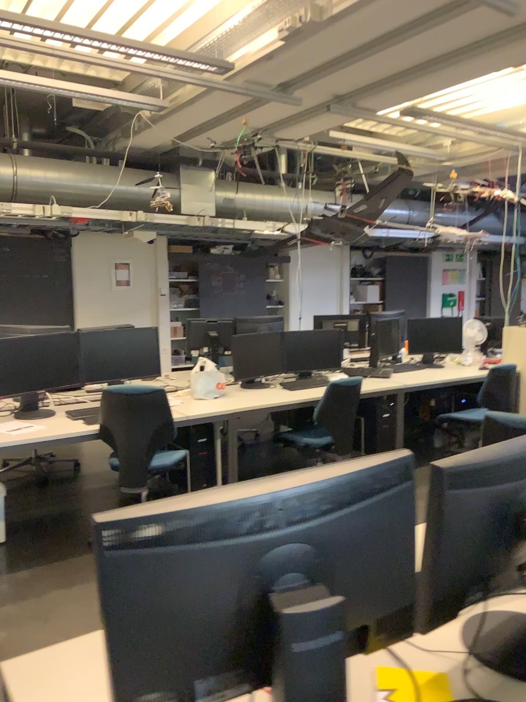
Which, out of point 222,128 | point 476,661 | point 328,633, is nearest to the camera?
point 328,633

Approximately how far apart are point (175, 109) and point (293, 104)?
890mm

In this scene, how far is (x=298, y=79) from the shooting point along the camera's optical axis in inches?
146

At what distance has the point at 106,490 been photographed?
13.6ft

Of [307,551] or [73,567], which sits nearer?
[307,551]

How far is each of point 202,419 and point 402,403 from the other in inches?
71.6

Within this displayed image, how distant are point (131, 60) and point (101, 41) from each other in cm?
22

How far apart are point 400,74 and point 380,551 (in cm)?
343

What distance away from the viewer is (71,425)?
342 centimetres

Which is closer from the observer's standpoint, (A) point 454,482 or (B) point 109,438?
(A) point 454,482

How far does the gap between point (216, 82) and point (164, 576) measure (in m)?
3.55

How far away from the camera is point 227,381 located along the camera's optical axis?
4.42m

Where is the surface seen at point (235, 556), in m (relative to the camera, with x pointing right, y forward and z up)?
(-0.04, 0.88, -0.31)

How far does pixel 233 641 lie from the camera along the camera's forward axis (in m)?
0.89

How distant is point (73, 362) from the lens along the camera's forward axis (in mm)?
3787

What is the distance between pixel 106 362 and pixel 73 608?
168 centimetres

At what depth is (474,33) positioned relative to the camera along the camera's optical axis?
9.75ft

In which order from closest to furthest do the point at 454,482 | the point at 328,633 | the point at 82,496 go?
the point at 328,633
the point at 454,482
the point at 82,496

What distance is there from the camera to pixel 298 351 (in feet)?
16.1

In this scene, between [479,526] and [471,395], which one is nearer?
[479,526]

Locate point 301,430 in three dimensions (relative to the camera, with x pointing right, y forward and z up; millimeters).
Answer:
(272, 4266, -596)

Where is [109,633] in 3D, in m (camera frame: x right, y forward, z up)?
(-0.22, 0.85, -0.41)

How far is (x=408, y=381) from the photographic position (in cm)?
478
